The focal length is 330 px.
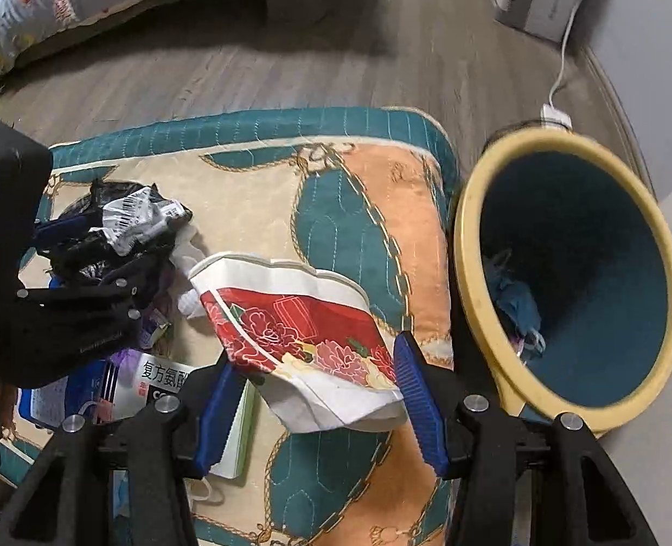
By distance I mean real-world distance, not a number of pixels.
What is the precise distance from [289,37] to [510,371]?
857mm

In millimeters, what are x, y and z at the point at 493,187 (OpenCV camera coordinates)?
(127, -67, 240)

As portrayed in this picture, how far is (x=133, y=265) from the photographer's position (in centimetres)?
19.4

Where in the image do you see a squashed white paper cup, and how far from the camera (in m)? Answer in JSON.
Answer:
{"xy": [305, 333], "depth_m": 0.120}

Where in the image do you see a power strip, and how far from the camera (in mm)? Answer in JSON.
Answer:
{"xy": [557, 114], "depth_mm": 552}

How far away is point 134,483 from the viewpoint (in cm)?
4.9

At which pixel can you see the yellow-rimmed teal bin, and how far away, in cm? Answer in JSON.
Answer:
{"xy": [468, 252], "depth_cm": 20.7}

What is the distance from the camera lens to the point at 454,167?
1.024 feet

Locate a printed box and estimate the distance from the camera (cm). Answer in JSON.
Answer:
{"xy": [159, 377], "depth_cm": 20.1}

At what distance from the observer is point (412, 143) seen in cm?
26.2

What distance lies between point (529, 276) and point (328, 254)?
0.345 m

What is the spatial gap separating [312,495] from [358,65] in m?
0.762

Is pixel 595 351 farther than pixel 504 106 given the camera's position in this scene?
No

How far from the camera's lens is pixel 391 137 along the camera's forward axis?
0.260m

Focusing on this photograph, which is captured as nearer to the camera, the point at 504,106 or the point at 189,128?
the point at 189,128

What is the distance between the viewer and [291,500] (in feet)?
0.594

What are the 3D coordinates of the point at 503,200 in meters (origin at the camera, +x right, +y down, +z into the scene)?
(0.166, -0.070, 0.295)

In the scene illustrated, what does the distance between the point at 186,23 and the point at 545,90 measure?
3.481ft

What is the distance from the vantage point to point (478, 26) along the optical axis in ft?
2.322

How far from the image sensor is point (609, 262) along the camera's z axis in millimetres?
292

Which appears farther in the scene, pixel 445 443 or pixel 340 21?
pixel 340 21

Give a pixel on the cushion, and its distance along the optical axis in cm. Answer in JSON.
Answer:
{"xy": [354, 209], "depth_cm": 24.6}
